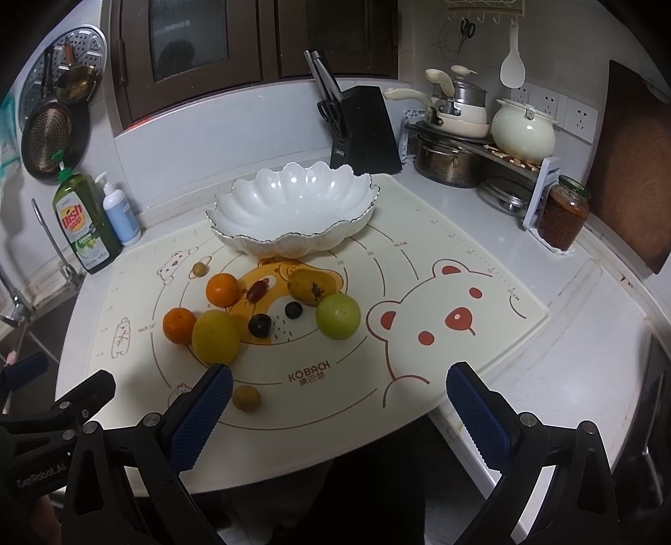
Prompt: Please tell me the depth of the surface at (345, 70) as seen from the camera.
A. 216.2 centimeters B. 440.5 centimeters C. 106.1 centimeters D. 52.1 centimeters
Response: D.

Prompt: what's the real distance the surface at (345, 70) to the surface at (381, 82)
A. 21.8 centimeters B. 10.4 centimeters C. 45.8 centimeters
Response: B.

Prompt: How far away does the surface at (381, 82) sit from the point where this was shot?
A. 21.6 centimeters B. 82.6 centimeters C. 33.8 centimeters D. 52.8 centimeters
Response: D.

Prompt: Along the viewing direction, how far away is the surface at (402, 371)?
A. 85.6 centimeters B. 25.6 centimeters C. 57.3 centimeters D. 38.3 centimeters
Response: B.

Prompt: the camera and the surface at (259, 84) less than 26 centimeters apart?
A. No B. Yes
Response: A.

